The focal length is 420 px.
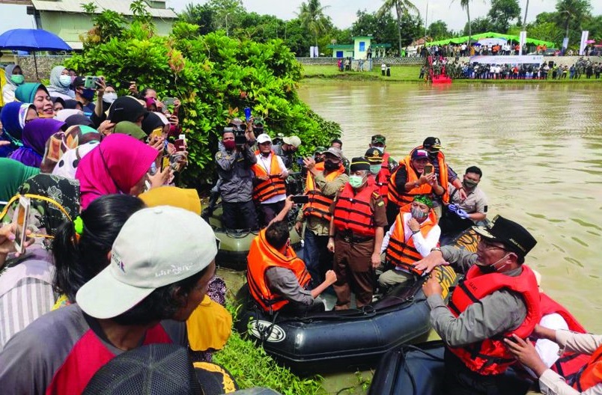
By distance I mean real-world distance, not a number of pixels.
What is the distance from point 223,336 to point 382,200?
3.08 m

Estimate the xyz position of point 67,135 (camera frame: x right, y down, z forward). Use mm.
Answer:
(-1713, -459, 3059)

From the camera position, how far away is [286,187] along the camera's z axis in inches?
267

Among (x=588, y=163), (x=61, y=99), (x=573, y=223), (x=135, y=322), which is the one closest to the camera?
(x=135, y=322)

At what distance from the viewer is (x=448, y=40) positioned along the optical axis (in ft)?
161

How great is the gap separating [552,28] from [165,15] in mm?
58512

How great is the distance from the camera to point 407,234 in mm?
4602

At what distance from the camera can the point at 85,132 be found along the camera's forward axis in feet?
10.5

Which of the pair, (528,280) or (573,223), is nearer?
(528,280)

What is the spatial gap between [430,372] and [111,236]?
2.64 m

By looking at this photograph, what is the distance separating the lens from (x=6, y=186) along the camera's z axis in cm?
225

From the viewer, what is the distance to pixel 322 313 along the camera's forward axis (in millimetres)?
4039

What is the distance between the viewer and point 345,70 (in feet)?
144

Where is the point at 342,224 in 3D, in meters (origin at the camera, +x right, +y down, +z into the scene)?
(0.46, 0.30, 4.63)

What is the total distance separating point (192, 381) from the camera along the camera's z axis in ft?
3.26

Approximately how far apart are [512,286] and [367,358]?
77.6 inches

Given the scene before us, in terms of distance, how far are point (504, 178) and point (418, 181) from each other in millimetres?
6843

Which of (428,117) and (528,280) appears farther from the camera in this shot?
(428,117)

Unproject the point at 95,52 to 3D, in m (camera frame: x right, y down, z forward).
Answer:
(-3.18, -2.24, 6.45)

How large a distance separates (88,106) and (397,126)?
44.9 ft

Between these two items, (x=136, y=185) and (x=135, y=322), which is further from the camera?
(x=136, y=185)

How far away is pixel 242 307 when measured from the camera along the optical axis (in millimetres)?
4355

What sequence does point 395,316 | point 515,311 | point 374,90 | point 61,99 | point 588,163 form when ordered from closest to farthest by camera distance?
point 515,311 < point 395,316 < point 61,99 < point 588,163 < point 374,90
